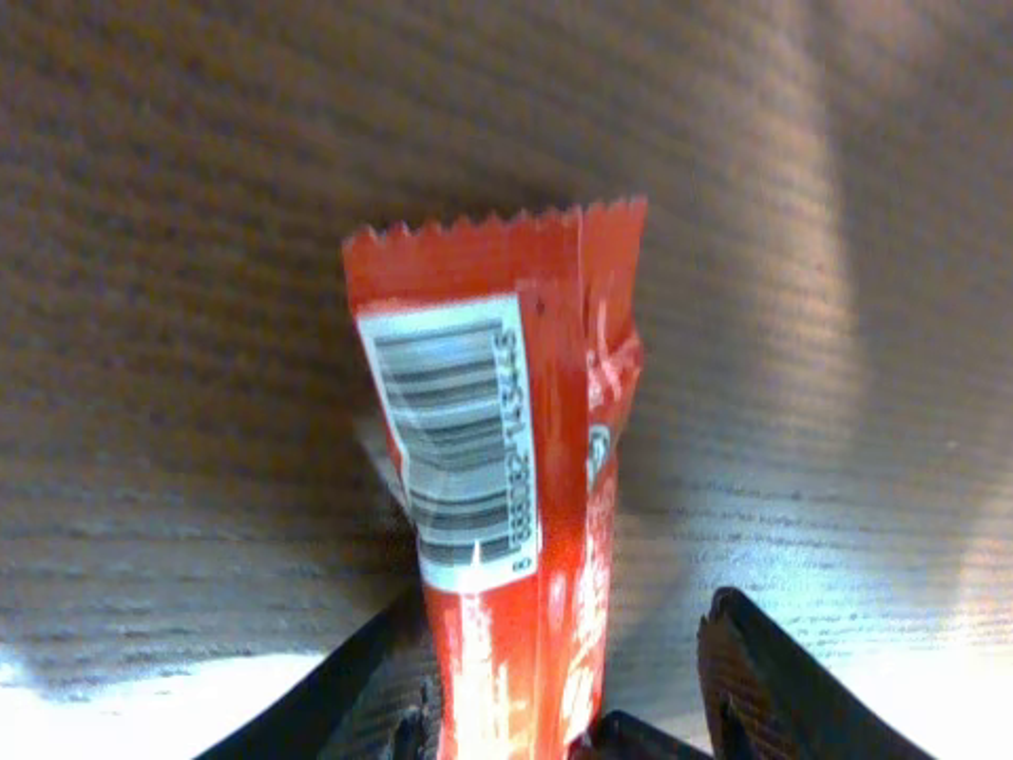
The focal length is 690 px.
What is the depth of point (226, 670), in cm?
8.5
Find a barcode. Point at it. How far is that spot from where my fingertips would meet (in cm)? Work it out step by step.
Where the fingertips would meet: pixel (552, 623), depth ≈ 9.5 cm
Barcode: pixel (444, 351), depth ≈ 6.7 cm
Forward = object depth - fingertip depth = 6.7 - 9.5 = -2.8 cm
Right of the fingertips ≈ -1.0 cm
Down from the fingertips ≈ -3.7 cm
Total distance = √(forward² + right² + down²) = √((-2.8)² + (-1.0)² + (-3.7)²) = 4.7 cm
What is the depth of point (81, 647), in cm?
7.6
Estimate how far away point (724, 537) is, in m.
0.120
